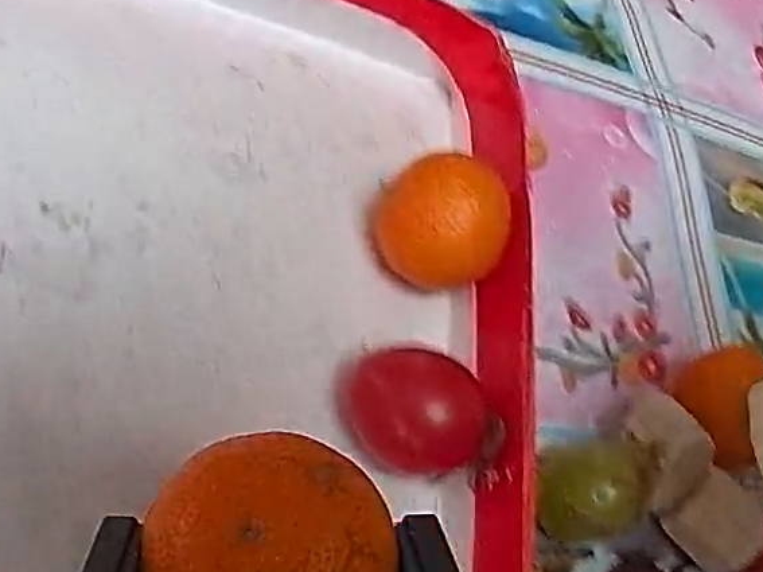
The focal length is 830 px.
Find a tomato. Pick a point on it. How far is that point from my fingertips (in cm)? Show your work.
Where the fingertips would meet: pixel (265, 540), depth ≈ 13.1 cm
Tomato: pixel (417, 408), depth ≈ 17.7 cm
Forward = object depth - fingertip depth = 17.7 - 13.1 = 4.6 cm
Right of the fingertips ≈ 3.3 cm
Down from the fingertips ≈ -1.7 cm
Straight-line distance = sqrt(forward^2 + right^2 + down^2) = sqrt(4.6^2 + 3.3^2 + (-1.7)^2) = 5.9 cm
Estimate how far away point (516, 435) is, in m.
0.181
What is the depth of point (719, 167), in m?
0.288
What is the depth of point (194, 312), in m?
0.194
